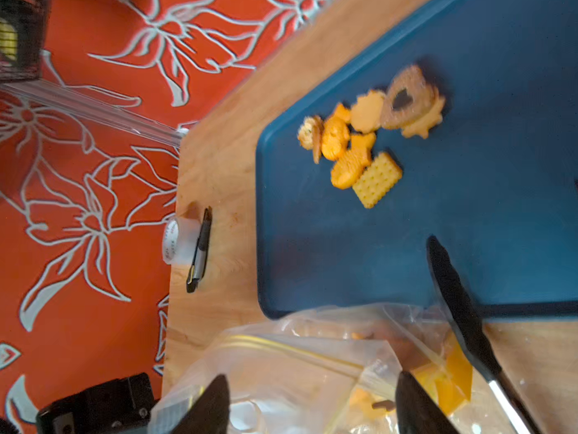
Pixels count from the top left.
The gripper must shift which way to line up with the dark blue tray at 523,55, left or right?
Should be right.
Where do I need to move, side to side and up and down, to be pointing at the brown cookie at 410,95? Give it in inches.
It needs 3.3 inches right and 3.0 inches up.
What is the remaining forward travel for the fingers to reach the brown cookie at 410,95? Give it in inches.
8.3 inches.
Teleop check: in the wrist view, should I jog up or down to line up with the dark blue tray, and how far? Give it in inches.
Around 4.1 inches up, I think.
